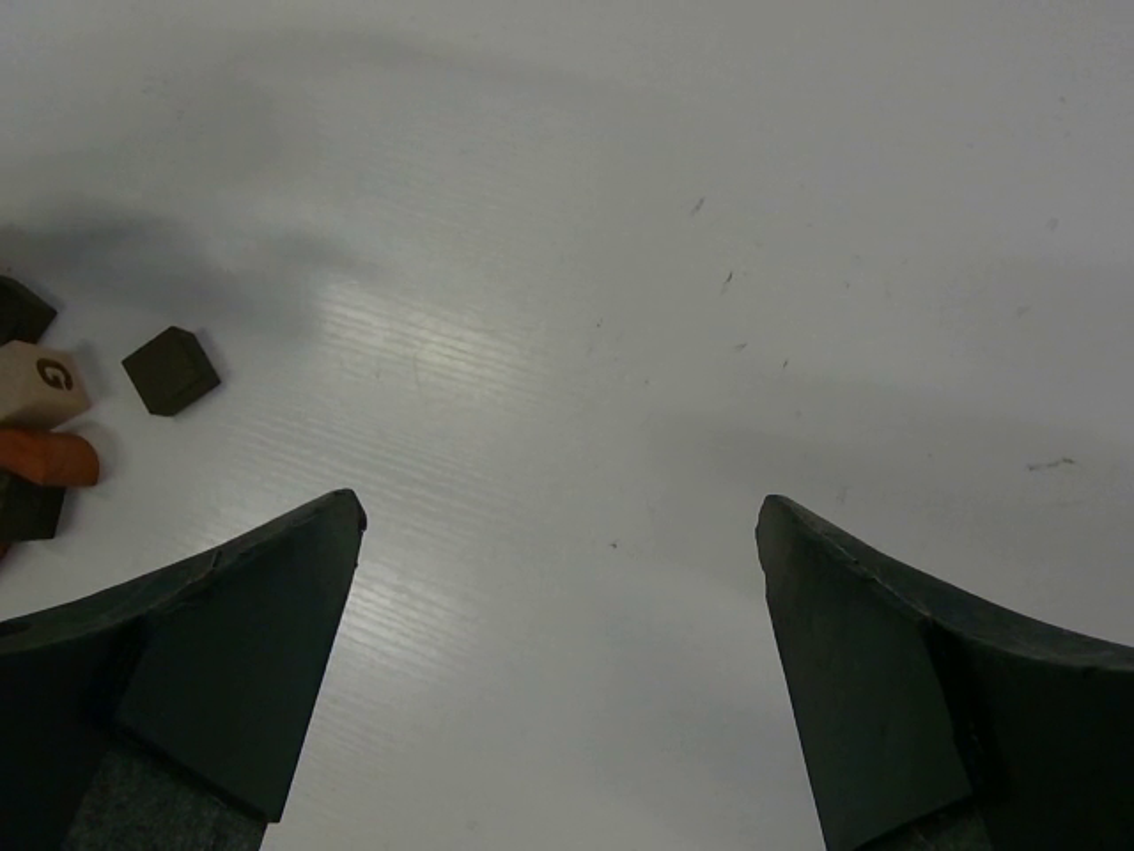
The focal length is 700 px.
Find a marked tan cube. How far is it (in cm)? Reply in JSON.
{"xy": [41, 385], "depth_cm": 30.1}
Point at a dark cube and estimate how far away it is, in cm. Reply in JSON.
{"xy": [170, 371], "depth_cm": 30.5}
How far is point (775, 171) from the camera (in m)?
0.301
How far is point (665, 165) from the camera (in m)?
0.306
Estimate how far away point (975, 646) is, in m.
0.070
